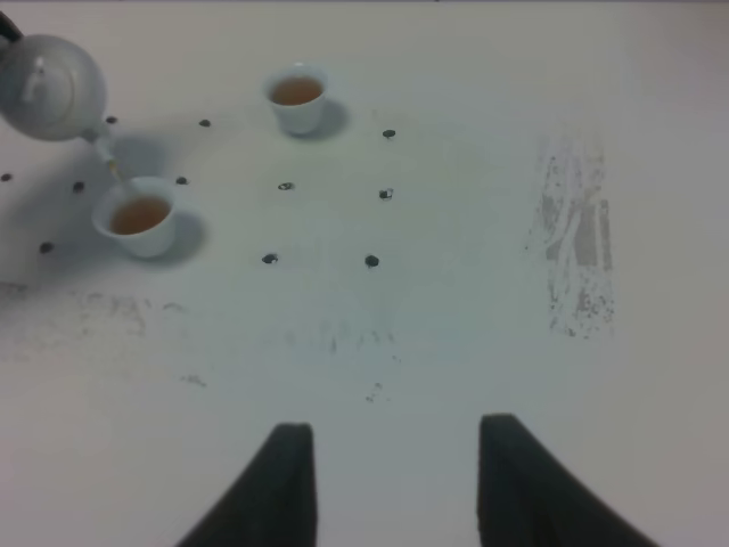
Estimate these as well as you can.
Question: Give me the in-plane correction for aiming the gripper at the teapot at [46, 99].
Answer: 20.4 cm left and 1.1 cm up, roughly.

